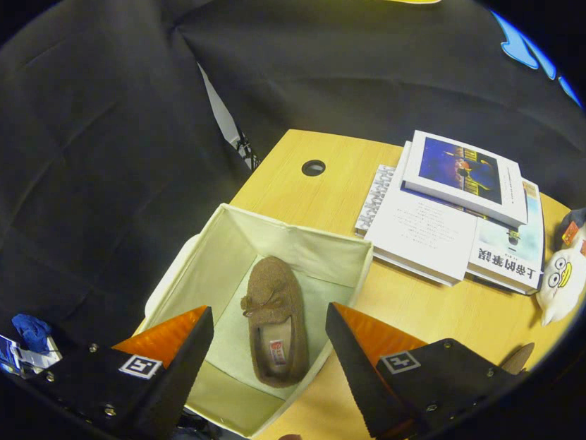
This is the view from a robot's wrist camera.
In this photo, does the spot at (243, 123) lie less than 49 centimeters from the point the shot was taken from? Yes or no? No
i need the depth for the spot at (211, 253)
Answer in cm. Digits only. 29.8
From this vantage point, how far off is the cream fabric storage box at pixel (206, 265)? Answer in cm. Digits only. 29.5
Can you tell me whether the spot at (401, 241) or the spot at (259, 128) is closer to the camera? spot at (401, 241)
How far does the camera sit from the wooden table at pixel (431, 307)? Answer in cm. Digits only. 30.4
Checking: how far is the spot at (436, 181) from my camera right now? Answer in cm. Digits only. 32.3
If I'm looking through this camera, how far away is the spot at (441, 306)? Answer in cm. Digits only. 29.9
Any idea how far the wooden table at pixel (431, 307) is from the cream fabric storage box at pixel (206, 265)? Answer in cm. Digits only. 35.9
